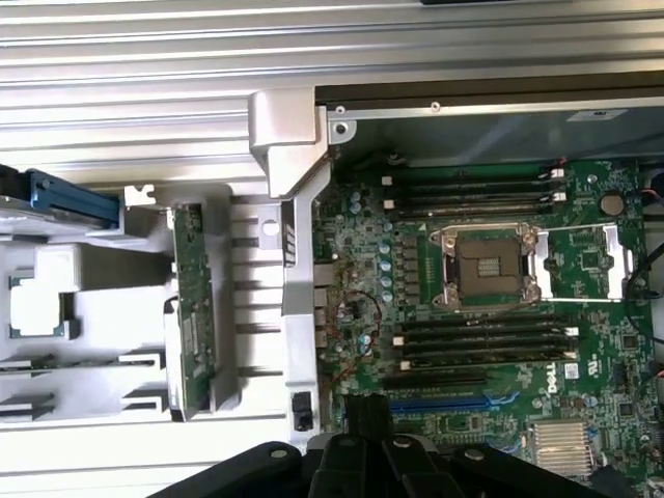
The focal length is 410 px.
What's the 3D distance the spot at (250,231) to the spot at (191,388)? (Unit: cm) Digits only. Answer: 14.7
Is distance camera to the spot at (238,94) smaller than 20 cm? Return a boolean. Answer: false
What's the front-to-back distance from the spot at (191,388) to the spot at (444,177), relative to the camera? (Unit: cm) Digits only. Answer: 5.7
